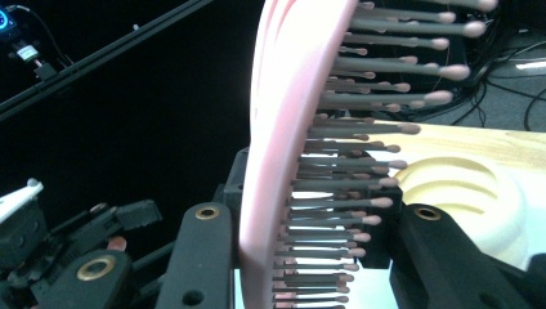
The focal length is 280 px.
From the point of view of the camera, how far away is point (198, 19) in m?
1.046

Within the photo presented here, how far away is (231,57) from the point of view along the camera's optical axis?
1156mm

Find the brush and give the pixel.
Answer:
(283, 129)

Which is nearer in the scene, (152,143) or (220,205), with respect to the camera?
(220,205)

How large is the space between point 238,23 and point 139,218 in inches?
40.84

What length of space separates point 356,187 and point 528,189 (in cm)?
32.1

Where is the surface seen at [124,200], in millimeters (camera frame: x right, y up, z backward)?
(-571, -179, -1074)

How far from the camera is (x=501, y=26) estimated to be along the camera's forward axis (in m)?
1.490

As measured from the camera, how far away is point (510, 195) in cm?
18.9

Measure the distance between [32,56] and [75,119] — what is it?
0.211 metres

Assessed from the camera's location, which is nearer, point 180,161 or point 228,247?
point 228,247

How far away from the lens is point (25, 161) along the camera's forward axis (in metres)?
0.882

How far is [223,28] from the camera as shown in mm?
1106

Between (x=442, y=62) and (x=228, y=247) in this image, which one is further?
(x=442, y=62)

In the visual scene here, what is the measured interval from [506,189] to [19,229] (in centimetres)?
36.3

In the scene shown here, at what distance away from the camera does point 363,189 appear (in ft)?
0.247

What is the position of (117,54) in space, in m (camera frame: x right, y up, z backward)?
(-0.516, 0.332, -0.929)

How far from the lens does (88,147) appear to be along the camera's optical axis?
3.172 feet
